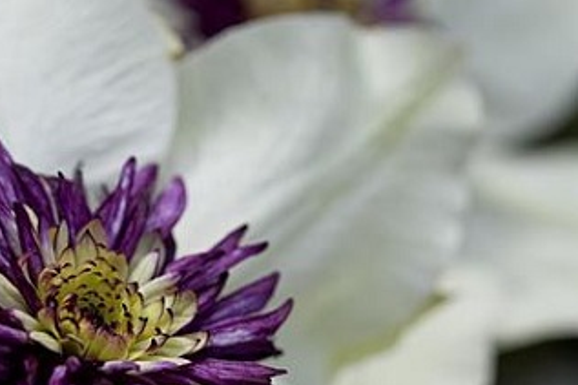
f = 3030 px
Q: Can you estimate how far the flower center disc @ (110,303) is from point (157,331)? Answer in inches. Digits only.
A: 0.2
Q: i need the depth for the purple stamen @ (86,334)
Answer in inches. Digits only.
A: 10.1
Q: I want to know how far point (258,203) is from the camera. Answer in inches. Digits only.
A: 11.5
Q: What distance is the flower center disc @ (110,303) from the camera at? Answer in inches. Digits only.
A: 10.3
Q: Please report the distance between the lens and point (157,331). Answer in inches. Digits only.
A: 10.3
